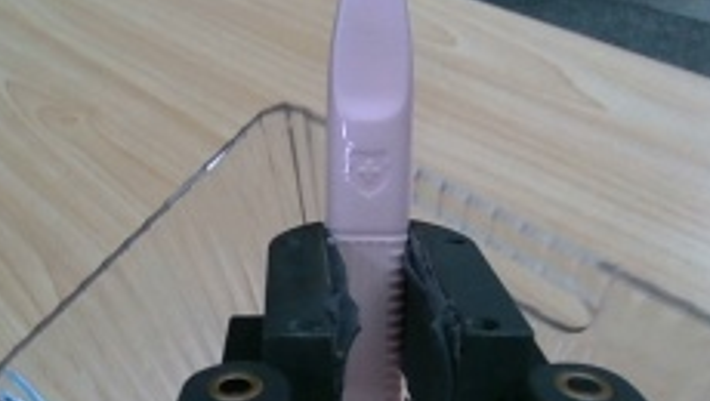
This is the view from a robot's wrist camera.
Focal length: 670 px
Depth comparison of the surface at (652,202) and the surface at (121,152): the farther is the surface at (121,152).
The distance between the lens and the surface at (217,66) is 36.4 centimeters.
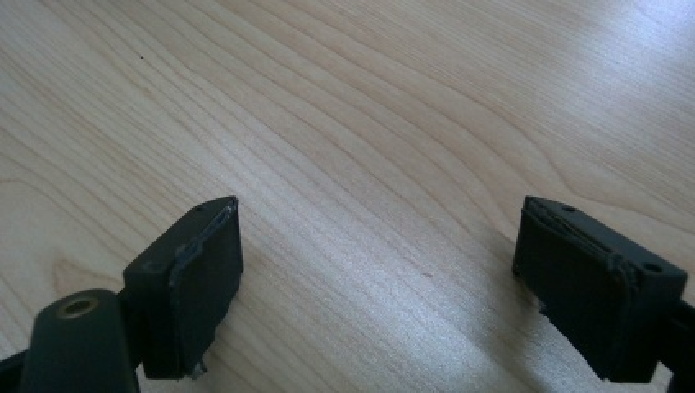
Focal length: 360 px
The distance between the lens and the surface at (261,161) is 12.1 centimeters.
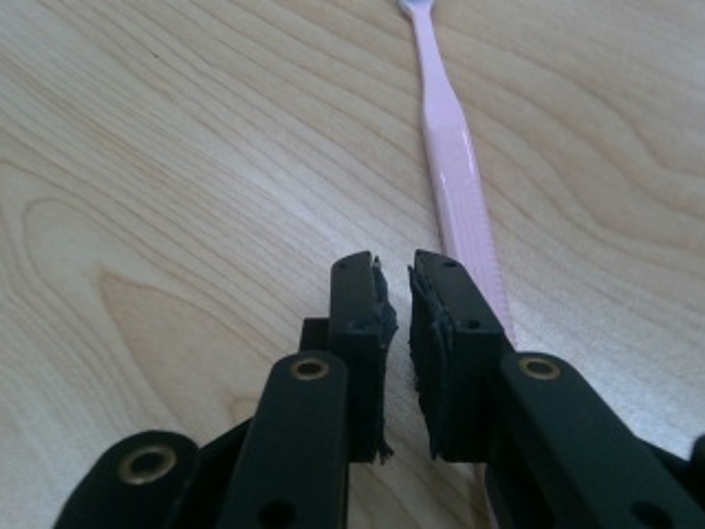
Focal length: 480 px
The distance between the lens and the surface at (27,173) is 16.2 centimeters.
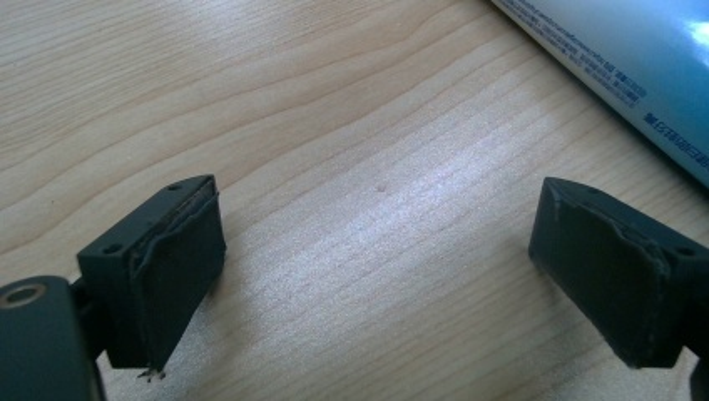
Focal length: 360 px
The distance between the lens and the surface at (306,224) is 10.7 centimeters.
